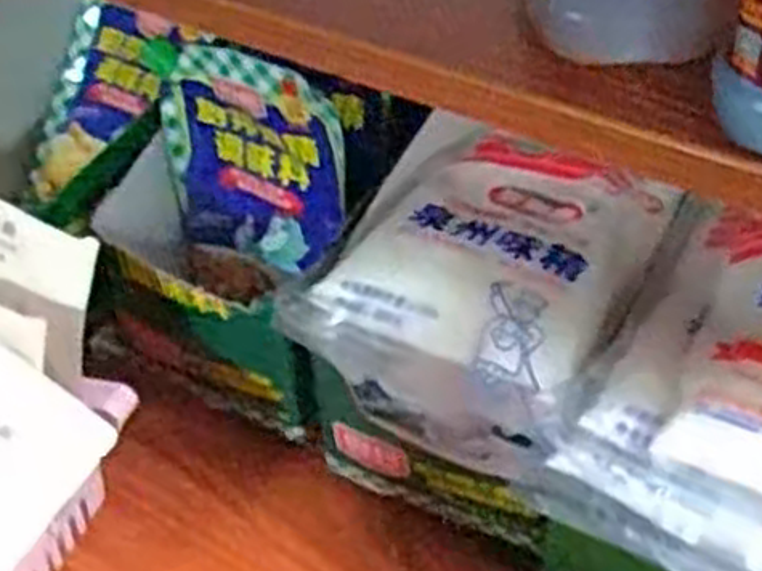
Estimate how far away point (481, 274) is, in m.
0.532
